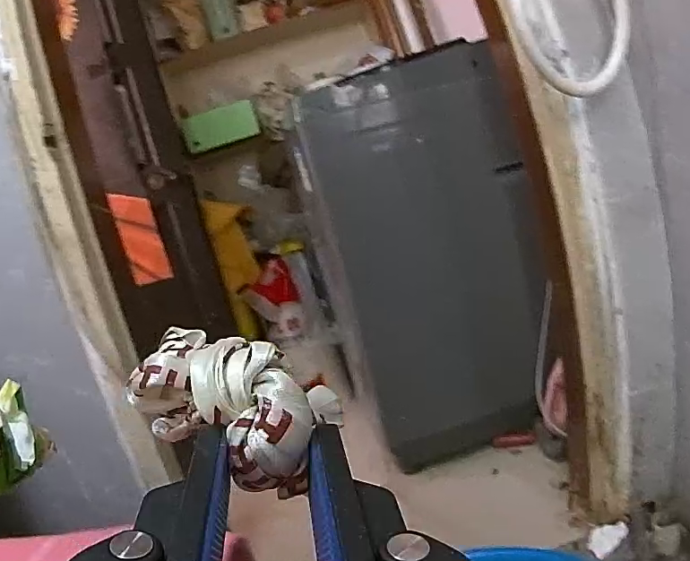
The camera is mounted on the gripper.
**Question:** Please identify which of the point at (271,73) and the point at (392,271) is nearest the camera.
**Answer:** The point at (392,271)

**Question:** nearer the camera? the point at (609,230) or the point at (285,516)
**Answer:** The point at (609,230)

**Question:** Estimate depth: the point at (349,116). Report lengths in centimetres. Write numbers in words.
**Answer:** One hundred five centimetres

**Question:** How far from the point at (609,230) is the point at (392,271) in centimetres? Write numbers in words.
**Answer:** Forty-eight centimetres

